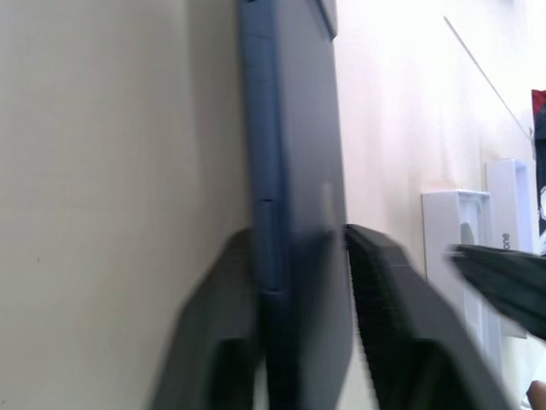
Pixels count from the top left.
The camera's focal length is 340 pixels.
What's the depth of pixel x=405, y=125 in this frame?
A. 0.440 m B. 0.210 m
B

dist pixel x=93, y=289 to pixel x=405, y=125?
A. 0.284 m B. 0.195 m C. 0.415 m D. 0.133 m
B

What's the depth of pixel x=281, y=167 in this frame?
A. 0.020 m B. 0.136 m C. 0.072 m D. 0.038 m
C

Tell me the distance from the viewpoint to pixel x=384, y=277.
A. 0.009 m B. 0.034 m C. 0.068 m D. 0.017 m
C

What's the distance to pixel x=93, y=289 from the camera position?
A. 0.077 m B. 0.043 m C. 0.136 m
A

